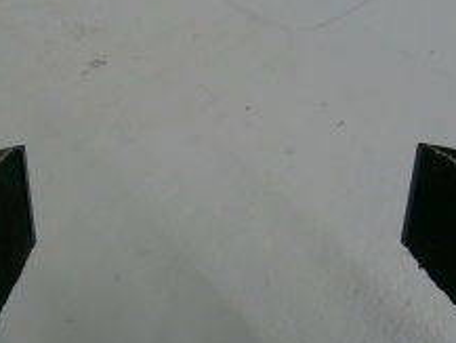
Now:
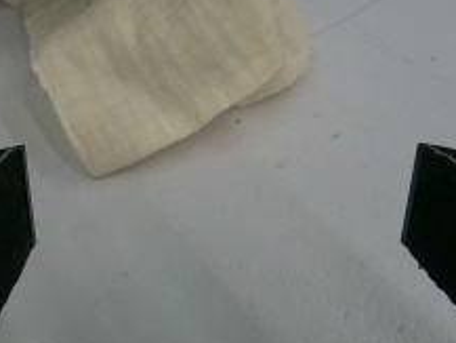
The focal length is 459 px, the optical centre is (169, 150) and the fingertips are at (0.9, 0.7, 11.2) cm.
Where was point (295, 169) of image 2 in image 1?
[302, 154]
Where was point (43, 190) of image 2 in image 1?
[44, 183]
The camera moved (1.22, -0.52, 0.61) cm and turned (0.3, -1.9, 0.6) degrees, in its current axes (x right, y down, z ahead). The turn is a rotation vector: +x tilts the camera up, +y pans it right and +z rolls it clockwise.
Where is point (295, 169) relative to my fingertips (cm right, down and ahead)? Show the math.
Match in image 1: (302, 154)
Lens distortion: small
With the camera's turn undone = (302, 154) rotated by (-0.3, 1.9, -0.6) degrees = (319, 155)
Shift in x = 319 - 295 = 24 px
Pixels from centre = 319 - 169 = 150 px
Depth = (focal length * move right - pixels from centre * move ahead) / shift = (459 * 1.22 - 150 * 0.61) / 24 = (559.98 - 91.5) / 24 = 468.48 / 24 = 19.5 cm
Right of the camera = (x - centre x) * depth / focal length = (295 - 169) * 19.5 / 459 = 5.4 cm
Down from the camera = (y - centre y) * depth / focal length = (169 - 150) * 19.5 / 459 = 0.8 cm
Offset = (right, down, depth) - fingertips = (5.4, 0.8, 19.5) - (0.9, 0.7, 11.2) = (4.5, 0.1, 8.3) cm
Would closing now pinch that exact spot? no
